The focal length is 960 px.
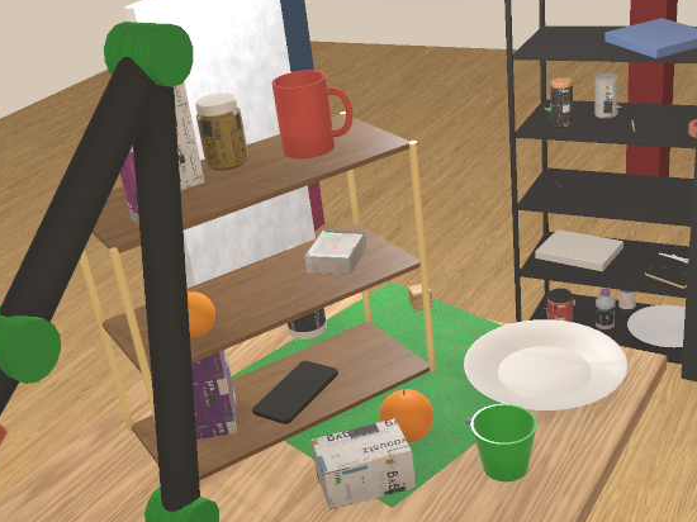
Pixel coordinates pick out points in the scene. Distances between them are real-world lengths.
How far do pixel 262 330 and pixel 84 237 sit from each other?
0.485m

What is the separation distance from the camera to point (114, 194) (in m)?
1.332

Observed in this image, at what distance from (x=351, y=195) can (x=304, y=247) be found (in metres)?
0.118

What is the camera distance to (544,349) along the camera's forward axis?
1.564 meters

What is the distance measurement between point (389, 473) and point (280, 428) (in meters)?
0.228

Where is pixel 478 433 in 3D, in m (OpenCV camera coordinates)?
(0.179, 0.238, 1.321)

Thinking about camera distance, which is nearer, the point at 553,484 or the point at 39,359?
the point at 39,359

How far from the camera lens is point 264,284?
1.454m

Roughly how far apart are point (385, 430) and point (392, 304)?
1.485ft

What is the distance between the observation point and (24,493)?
139.3cm

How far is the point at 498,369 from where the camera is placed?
152.9 cm

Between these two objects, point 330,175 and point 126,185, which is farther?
point 330,175

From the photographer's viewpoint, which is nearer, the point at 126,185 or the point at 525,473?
the point at 126,185

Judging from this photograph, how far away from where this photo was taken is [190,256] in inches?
108.23

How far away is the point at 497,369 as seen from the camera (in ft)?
5.014

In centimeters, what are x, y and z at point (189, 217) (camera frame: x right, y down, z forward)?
(-20.6, -5.7, 123.3)

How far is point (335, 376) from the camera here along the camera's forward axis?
1549 millimetres
